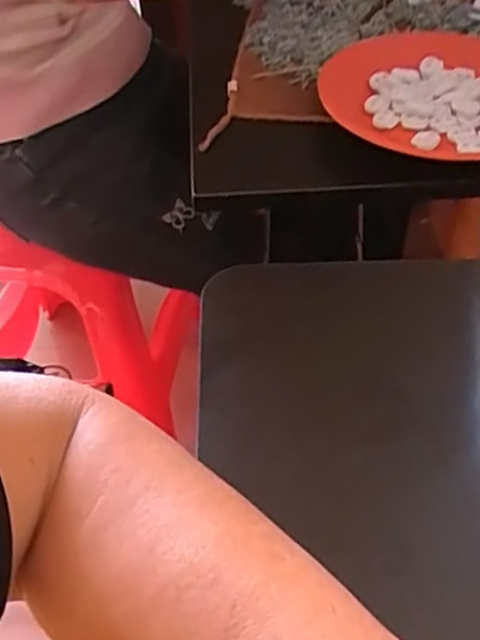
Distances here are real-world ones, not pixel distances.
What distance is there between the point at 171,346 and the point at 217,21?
0.56m

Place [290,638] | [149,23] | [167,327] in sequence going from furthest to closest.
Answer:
[167,327] > [149,23] > [290,638]

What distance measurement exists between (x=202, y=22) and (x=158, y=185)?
0.28 meters

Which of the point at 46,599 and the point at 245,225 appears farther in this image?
the point at 245,225

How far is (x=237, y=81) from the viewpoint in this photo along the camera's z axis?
2.013ft

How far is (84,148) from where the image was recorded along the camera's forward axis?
0.78 m

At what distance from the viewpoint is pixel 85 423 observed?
0.27 metres

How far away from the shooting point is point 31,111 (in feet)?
2.65

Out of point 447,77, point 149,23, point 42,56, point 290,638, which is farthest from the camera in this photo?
point 149,23

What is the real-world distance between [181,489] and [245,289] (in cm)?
18.6

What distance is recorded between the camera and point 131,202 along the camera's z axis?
820 millimetres

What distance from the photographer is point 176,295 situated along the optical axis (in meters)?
1.25

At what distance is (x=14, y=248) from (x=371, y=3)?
586 millimetres

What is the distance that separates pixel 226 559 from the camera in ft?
0.74

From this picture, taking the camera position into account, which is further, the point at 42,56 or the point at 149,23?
the point at 149,23

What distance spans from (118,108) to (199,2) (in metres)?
0.23

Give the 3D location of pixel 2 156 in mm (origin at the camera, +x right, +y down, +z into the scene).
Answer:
(-281, -193, 805)

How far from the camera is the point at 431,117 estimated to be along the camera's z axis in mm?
544

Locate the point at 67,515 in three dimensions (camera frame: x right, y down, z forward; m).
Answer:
(-0.065, 0.074, 0.248)

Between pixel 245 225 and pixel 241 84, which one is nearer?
pixel 241 84

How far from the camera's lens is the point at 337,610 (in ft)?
0.70

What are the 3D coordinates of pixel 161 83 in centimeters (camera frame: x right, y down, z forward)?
(-9.6, -28.8, 83.0)

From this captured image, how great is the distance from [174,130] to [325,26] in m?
0.22
